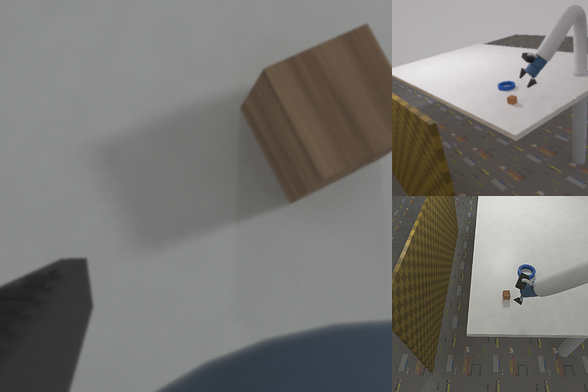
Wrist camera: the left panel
Looking through the camera, the point at (383, 223) is about 0.24 m away.
Going straight from the point at (383, 223) to the cube @ (329, 112) covers 0.05 m.
The segment joining the point at (274, 3) and the point at (219, 117) has a length of 0.05 m.
When the cube @ (329, 112) and the point at (219, 117) are compared by camera distance, the farther is the point at (219, 117).
In camera coordinates, the point at (274, 3) has a depth of 0.25 m.
By my estimate, the point at (287, 279) is 0.23 m from the camera.
